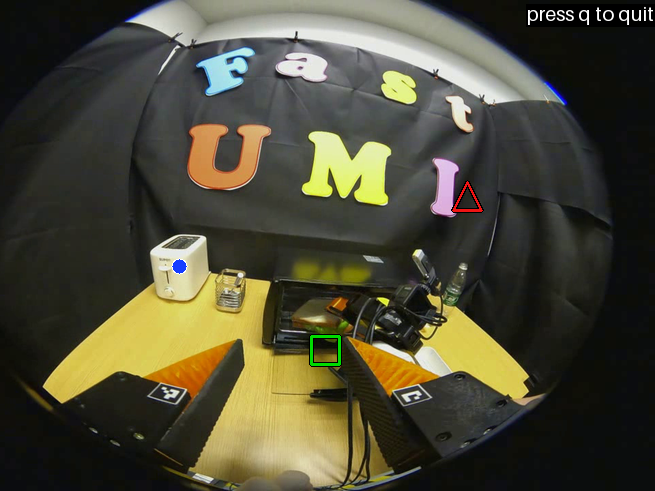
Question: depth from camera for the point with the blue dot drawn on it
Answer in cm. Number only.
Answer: 42.0

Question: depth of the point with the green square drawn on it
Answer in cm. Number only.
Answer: 41.3

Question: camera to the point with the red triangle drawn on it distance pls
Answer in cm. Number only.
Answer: 81.4

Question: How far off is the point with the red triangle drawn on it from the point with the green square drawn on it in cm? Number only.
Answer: 91.0

